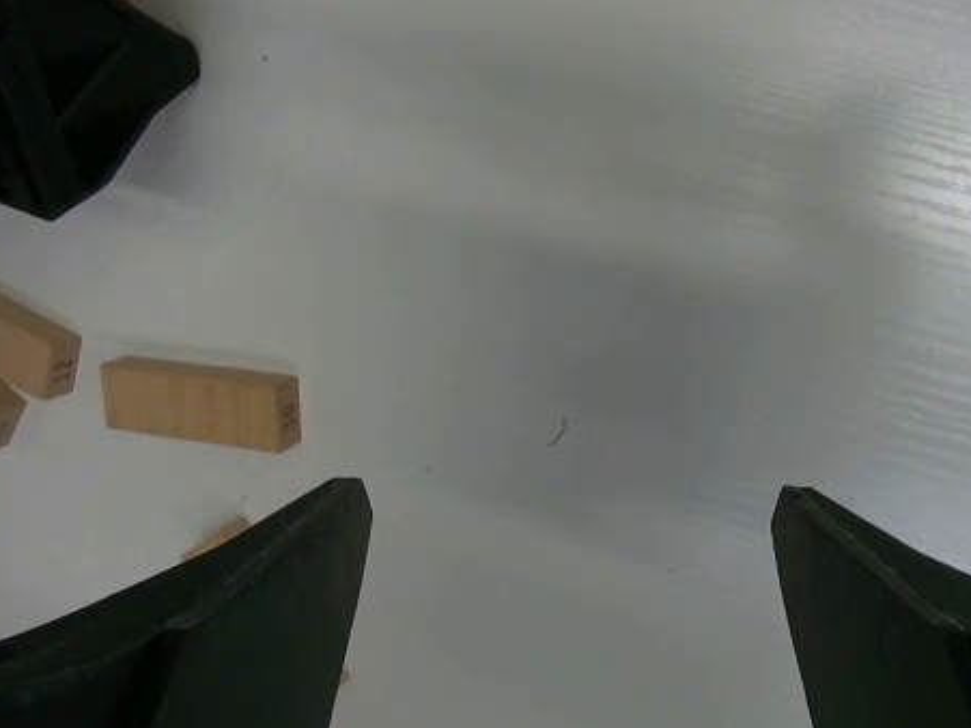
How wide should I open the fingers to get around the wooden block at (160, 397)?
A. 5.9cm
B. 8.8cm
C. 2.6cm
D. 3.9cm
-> C.
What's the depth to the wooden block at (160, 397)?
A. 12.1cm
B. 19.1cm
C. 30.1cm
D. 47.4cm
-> C.
